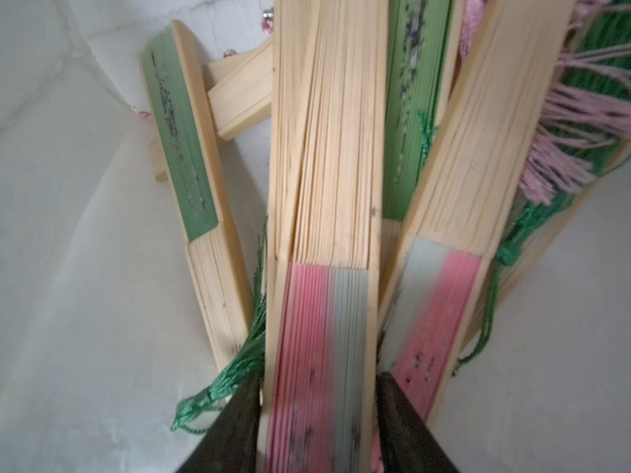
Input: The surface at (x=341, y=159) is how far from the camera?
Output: 8.6 centimetres.
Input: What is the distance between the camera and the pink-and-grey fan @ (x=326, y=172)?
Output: 8.6 centimetres.
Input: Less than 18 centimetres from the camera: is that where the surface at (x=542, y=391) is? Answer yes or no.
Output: Yes.
